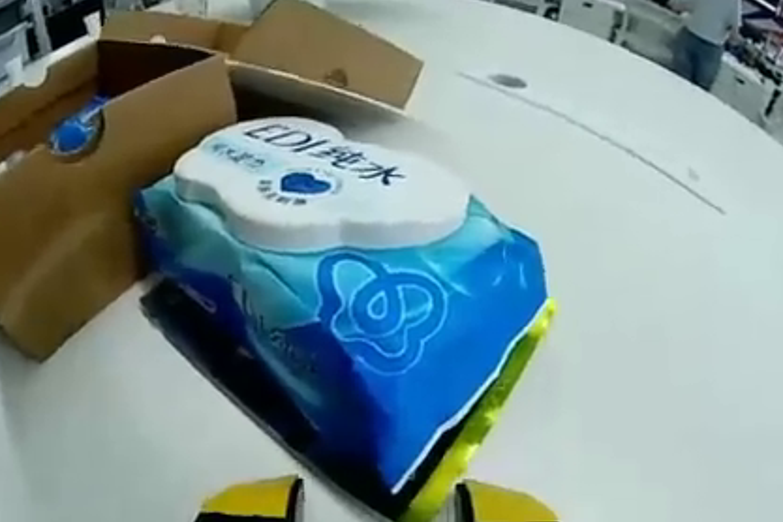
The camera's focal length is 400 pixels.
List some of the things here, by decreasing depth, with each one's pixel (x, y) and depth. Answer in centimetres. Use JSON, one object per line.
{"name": "white office chair", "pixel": [650, 30], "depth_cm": 183.2}
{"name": "blue wet wipes package", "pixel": [383, 297], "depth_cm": 9.5}

